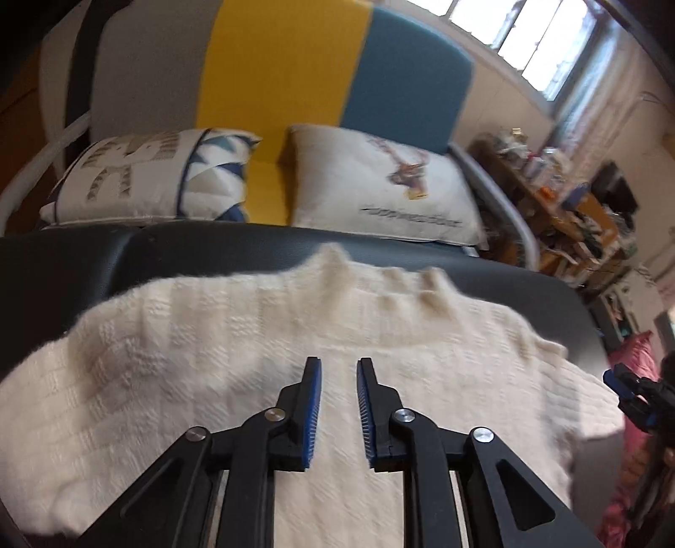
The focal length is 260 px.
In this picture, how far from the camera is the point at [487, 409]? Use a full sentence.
From the lens, the point at [487, 409] is about 18.5 cm away.

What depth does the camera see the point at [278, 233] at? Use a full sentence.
The point at [278, 233] has a depth from the camera of 24.2 cm.

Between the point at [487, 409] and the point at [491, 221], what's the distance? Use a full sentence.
The straight-line distance between the point at [487, 409] and the point at [491, 221] is 61.2 cm.

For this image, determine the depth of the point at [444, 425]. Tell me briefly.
The point at [444, 425] sits 16.4 cm from the camera.

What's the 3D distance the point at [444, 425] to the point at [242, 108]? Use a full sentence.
The direct distance between the point at [444, 425] and the point at [242, 108] works out to 73.6 cm.

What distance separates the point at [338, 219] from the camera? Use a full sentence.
From where the picture was taken, the point at [338, 219] is about 50.9 cm away.

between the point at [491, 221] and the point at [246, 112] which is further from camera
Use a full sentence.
From the camera's viewpoint, the farther of the point at [491, 221] and the point at [246, 112] is the point at [491, 221].

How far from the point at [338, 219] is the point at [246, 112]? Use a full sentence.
A straight line from the point at [246, 112] to the point at [338, 219] would be 39.1 cm long.

